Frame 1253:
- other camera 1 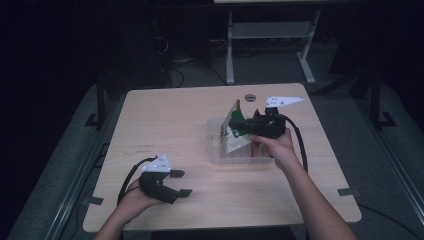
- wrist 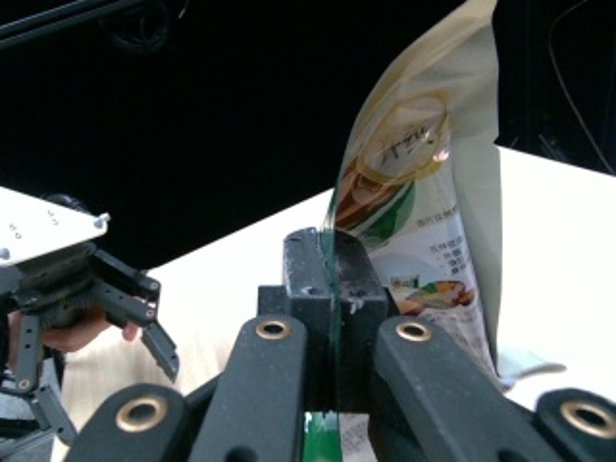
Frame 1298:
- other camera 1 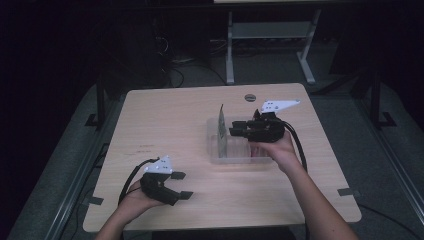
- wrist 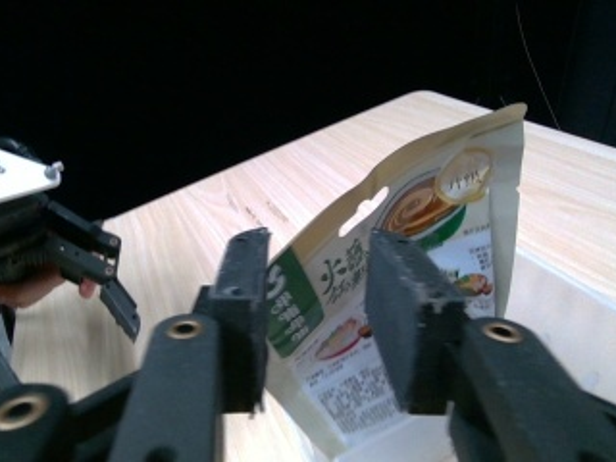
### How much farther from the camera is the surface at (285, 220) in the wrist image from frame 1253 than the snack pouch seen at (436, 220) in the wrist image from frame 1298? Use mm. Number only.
403

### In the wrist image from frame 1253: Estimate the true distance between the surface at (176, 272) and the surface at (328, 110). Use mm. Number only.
769

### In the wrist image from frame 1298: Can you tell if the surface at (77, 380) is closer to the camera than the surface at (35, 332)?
Yes

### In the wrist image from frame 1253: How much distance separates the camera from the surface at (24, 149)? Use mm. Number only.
920

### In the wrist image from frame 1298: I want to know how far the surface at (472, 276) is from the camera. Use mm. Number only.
179

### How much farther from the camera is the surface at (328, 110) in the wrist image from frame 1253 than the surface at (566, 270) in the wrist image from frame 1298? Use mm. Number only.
828

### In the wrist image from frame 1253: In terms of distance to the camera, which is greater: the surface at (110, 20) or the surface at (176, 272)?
surface at (110, 20)

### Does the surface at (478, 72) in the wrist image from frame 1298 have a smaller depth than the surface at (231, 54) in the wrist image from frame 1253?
No

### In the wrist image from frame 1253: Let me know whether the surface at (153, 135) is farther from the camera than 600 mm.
Yes

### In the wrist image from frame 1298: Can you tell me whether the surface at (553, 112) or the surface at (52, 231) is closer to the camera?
surface at (52, 231)

